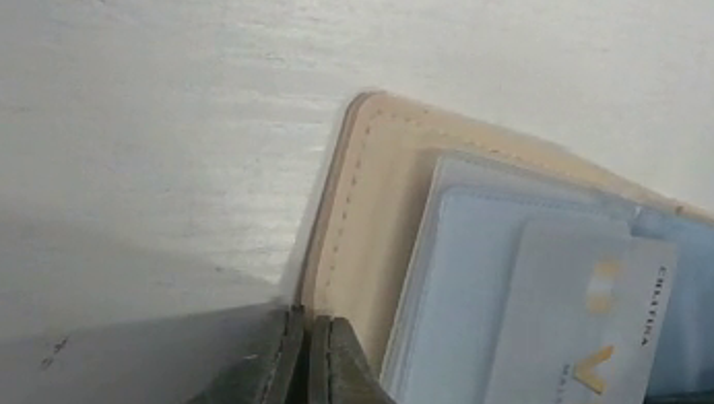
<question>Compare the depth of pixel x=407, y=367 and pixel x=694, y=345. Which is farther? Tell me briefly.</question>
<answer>Pixel x=694, y=345 sits farther back.</answer>
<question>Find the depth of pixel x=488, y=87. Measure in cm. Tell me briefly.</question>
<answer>Close to 17 cm.</answer>
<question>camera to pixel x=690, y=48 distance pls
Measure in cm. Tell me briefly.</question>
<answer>Its depth is about 21 cm.</answer>
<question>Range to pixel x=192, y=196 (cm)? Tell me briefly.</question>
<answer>Maybe 14 cm.</answer>
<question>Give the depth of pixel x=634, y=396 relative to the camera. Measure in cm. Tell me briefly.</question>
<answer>Close to 20 cm.</answer>
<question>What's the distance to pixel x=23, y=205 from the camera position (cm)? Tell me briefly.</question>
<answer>About 12 cm.</answer>
